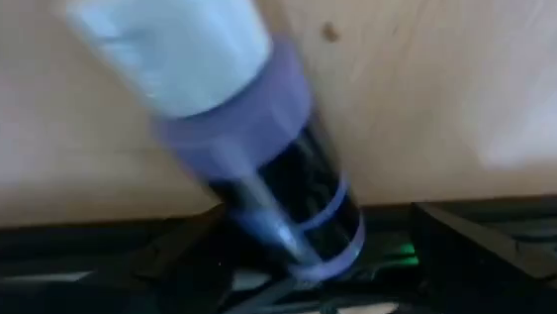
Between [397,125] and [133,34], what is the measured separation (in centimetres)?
8.3

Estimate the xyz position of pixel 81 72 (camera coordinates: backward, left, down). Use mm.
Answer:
(-79, 48, -20)

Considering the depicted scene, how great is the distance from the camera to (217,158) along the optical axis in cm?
6.7

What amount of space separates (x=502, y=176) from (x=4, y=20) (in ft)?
0.57

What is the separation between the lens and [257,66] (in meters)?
0.07

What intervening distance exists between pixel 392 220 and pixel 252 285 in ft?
0.19

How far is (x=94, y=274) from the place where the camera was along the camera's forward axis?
0.06 m

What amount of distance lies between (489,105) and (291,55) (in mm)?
77

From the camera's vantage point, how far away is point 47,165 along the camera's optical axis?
9.9 centimetres

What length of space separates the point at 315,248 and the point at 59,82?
0.08 meters

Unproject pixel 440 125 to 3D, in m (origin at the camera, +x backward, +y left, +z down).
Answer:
(-0.110, -0.056, -0.011)

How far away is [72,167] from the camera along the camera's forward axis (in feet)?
0.33

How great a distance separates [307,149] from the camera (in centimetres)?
7.4

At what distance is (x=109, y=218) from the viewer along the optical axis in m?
0.12

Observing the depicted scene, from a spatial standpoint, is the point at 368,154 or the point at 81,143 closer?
the point at 81,143

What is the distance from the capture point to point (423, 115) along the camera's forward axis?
0.344 ft

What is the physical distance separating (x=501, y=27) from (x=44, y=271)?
0.16 meters

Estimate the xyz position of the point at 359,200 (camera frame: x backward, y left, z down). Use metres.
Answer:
(-0.136, -0.035, 0.019)

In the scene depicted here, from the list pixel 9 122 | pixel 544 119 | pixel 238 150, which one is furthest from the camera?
pixel 544 119

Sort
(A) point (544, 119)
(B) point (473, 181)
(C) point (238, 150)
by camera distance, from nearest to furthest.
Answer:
1. (C) point (238, 150)
2. (A) point (544, 119)
3. (B) point (473, 181)

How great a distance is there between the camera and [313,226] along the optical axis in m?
0.08

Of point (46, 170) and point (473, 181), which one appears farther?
point (473, 181)

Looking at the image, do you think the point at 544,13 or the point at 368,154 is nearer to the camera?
the point at 544,13
